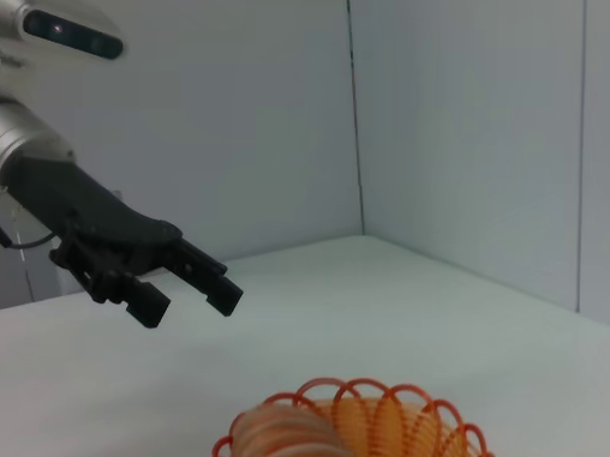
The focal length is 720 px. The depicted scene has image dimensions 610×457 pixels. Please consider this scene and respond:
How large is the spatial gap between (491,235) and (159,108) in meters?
0.405

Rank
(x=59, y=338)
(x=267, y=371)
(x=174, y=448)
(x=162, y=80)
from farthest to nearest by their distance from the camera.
(x=162, y=80) → (x=59, y=338) → (x=267, y=371) → (x=174, y=448)

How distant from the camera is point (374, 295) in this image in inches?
28.85

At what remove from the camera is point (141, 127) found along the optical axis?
85.1cm

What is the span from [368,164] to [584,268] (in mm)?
386

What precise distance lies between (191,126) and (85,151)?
0.123m

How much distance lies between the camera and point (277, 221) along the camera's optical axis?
942 mm

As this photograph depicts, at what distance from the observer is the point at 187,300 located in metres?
0.778

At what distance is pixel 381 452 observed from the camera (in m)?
0.405

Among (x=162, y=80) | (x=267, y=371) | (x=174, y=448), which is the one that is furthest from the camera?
(x=162, y=80)

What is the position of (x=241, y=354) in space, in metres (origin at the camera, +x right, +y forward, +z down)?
(-0.053, 0.618, 0.107)

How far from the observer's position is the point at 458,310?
67.2cm

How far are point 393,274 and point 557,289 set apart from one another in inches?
7.65

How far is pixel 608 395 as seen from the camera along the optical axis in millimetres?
486

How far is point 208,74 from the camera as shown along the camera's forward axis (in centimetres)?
87.5

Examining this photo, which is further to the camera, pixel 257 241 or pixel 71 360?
pixel 257 241

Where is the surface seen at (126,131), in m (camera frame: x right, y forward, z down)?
(-0.202, 0.845, -0.110)

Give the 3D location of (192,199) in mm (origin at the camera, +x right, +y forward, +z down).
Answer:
(-135, 888, -35)

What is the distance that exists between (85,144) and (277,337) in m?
0.343

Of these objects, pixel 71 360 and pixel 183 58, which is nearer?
pixel 71 360

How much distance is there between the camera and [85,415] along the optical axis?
535mm

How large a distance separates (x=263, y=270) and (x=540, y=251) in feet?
1.077

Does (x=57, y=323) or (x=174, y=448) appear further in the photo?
(x=57, y=323)
